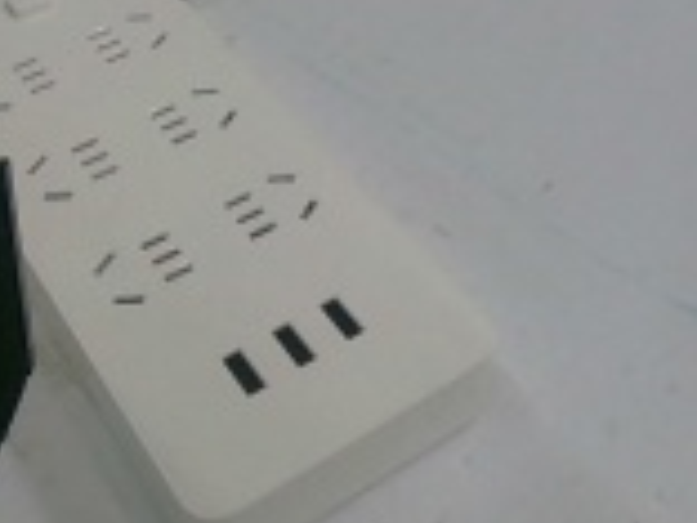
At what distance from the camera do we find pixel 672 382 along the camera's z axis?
261 millimetres

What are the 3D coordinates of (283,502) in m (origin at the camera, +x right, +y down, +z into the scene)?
(-0.014, 0.053, 0.212)

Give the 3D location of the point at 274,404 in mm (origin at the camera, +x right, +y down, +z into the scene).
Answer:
(-17, 32, 217)

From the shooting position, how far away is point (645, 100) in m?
0.33

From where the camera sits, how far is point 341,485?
0.22 m

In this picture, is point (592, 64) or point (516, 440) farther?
point (592, 64)

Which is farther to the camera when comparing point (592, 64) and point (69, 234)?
point (592, 64)

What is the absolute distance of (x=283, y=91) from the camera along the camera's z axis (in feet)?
1.07

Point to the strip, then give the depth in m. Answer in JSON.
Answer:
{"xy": [185, 230], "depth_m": 0.245}

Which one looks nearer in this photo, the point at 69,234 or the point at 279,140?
the point at 69,234

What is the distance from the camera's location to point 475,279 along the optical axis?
11.02 inches

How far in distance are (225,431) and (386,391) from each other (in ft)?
0.12

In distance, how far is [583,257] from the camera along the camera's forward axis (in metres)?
0.29

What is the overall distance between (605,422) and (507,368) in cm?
2.8

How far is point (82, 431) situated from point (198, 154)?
79 millimetres

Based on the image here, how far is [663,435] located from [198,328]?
0.12m

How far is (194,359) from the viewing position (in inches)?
8.73

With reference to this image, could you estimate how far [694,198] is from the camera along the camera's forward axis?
302mm
